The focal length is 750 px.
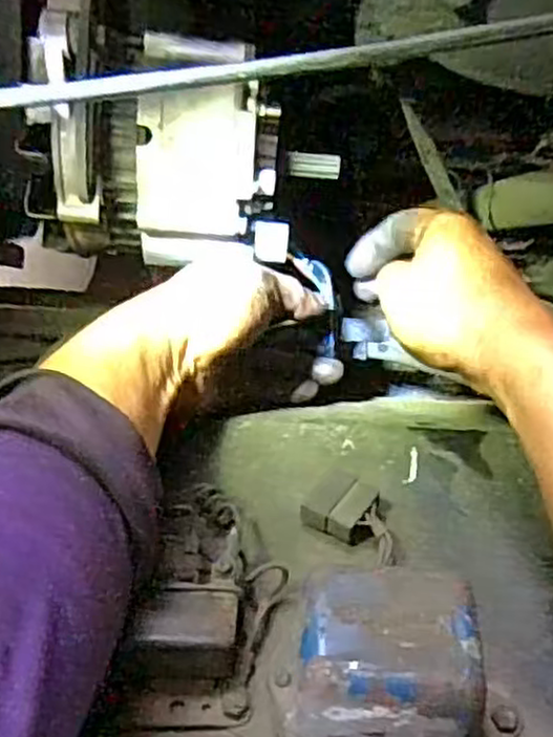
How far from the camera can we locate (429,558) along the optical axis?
361 mm

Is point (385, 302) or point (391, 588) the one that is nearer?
point (391, 588)

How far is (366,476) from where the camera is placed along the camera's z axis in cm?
39.6

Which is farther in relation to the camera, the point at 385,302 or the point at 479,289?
the point at 385,302

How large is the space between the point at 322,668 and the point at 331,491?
0.446 feet

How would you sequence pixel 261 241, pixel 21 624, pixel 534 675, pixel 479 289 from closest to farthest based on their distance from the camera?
pixel 21 624, pixel 534 675, pixel 479 289, pixel 261 241

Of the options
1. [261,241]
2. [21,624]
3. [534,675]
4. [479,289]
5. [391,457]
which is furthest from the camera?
[261,241]

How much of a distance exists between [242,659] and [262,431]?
0.14 metres

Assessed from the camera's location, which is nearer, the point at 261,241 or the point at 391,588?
the point at 391,588

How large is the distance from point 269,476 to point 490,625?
135mm

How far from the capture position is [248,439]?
41.4 cm

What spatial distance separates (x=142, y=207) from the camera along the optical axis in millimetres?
435

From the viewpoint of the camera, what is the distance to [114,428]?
296mm

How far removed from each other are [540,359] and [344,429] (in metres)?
0.13

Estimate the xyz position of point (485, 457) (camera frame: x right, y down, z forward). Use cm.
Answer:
(11.6, 5.0, 40.8)

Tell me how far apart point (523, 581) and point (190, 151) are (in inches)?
11.25

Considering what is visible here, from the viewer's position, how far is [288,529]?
1.226ft

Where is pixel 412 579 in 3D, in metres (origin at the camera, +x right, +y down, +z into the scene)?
(0.050, 0.077, 0.265)

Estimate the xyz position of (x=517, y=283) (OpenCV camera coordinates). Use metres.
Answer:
(0.119, -0.041, 0.369)

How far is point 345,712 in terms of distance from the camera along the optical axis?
24.6 cm

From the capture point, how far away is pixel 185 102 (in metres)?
0.42

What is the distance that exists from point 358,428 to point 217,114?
18.7 cm

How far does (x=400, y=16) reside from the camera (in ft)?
1.33
